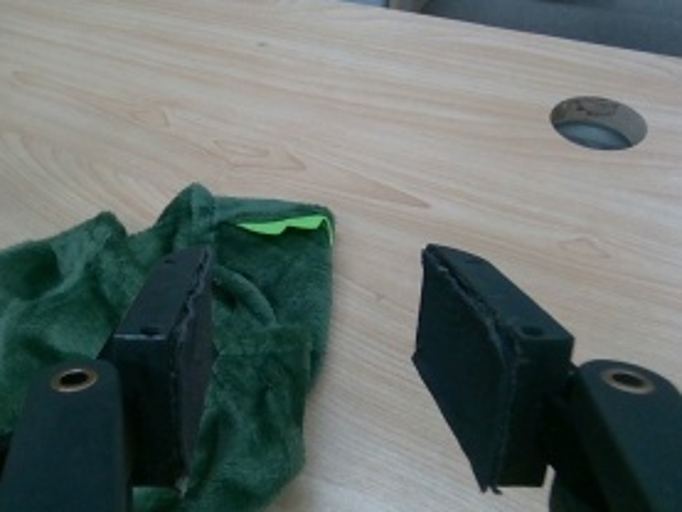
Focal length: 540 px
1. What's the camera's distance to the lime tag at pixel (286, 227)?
9.7 inches
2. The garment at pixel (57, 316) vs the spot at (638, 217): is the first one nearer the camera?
Yes
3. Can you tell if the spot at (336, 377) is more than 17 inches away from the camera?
No
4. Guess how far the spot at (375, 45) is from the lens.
15.1 inches
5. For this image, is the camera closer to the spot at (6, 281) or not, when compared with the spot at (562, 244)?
Yes
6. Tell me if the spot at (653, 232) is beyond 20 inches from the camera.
No
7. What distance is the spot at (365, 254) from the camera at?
10.3 inches
